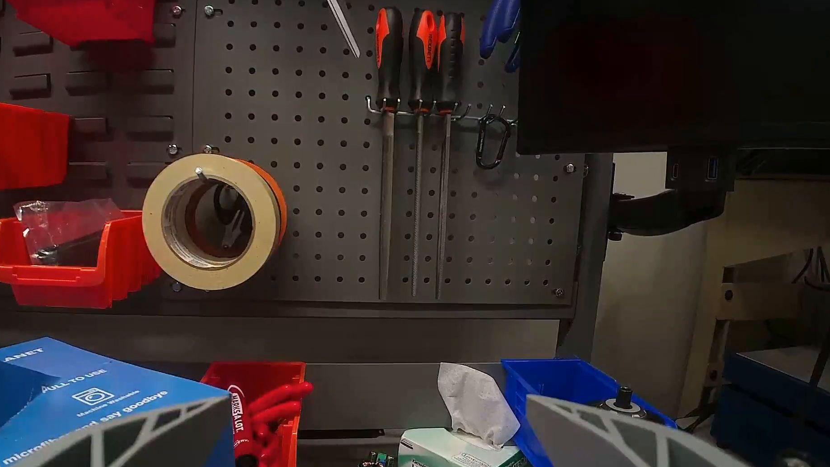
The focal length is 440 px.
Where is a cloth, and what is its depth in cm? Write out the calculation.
Location: (480, 410)
Edges: (465, 432), (488, 374)
Apparent size = √((488 - 465)² + (432 - 374)²) = 62 px
True size ≈ 7.5 cm
Distance from the camera = focal length × true size / apparent size = 440 × 7.5 / 62 = 53.2 cm
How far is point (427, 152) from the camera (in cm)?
48.2
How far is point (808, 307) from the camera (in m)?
0.644
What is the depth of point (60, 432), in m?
0.169
